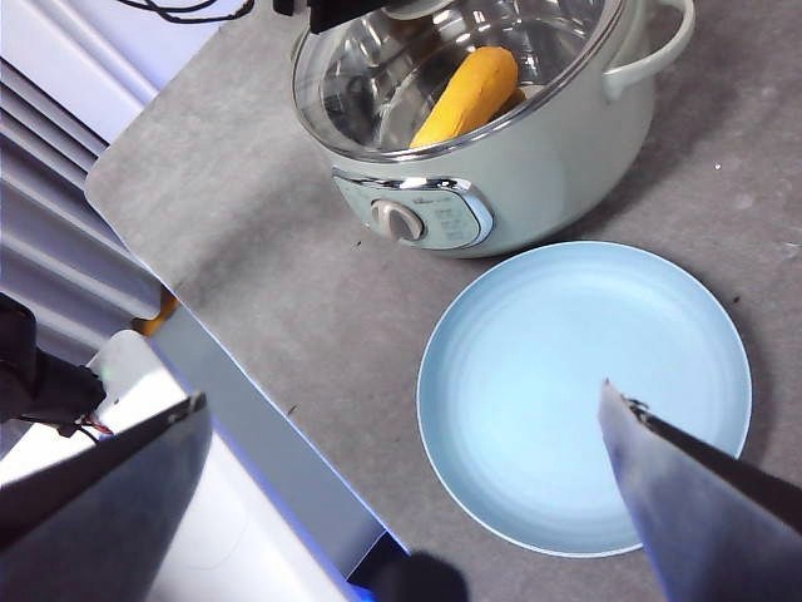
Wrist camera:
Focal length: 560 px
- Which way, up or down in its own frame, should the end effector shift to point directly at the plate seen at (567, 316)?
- down
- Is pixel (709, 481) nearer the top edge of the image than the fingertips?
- no
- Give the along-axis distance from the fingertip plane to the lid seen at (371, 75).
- 38.8 centimetres
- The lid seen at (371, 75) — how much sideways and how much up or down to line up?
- left 3.2 centimetres and up 7.5 centimetres
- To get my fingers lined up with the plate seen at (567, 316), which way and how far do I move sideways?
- right 10.8 centimetres
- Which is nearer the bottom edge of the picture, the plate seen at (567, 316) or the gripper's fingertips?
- the gripper's fingertips
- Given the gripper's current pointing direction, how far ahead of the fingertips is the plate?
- 24.2 centimetres
